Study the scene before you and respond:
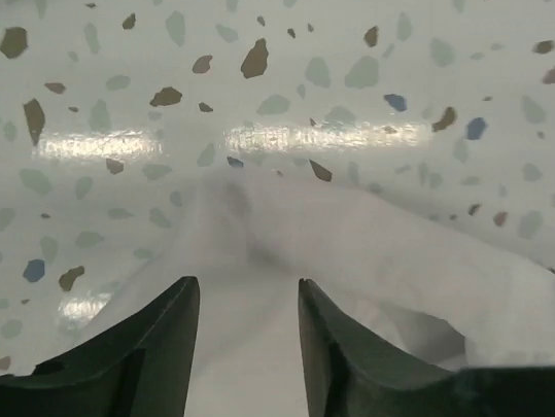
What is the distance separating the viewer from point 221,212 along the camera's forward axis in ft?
0.80

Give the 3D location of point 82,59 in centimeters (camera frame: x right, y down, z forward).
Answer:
(-11.4, -8.8, 23.4)

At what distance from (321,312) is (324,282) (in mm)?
138

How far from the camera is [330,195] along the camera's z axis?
0.24 meters

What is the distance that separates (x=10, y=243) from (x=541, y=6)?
0.36m

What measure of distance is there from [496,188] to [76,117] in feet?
0.89

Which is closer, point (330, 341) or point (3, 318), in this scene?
point (330, 341)

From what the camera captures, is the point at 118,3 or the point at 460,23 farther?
the point at 460,23

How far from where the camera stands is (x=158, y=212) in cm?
24.7

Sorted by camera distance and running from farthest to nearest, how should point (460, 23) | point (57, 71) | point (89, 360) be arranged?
point (460, 23), point (57, 71), point (89, 360)

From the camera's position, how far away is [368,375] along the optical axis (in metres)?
0.06

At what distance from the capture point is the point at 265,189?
0.24 metres

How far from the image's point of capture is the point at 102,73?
23.6 cm

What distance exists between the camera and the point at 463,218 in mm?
268

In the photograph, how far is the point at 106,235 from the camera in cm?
24.5

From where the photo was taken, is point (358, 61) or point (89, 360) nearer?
point (89, 360)

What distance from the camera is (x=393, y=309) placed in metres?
0.24

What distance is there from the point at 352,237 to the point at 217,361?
11.6cm

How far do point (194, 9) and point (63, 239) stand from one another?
6.28 inches

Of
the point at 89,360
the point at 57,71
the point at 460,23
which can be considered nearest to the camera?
the point at 89,360

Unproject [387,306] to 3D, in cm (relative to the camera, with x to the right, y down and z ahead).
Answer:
(6.7, 5.9, 24.3)

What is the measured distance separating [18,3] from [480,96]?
0.28 metres

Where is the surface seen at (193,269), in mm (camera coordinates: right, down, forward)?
(-52, 37, 244)
